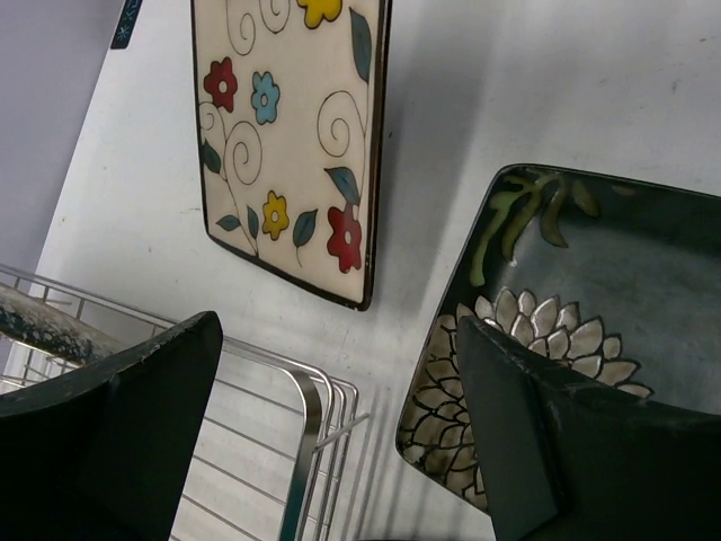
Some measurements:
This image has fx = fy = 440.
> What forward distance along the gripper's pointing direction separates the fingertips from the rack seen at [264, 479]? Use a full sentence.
Depth-wise, along the approach, the rack lies in front of the fingers by 7 millimeters.
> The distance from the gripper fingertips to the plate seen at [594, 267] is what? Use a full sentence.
Measured at the fingertips, my distance to the plate seen at [594, 267] is 170 millimeters.
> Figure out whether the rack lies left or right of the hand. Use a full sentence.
The side of the gripper that the rack is on is the left.
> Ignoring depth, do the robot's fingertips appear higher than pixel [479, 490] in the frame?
Yes.
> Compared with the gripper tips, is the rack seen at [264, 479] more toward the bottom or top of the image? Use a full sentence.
The rack seen at [264, 479] is nearer the bottom of the image than the gripper tips.
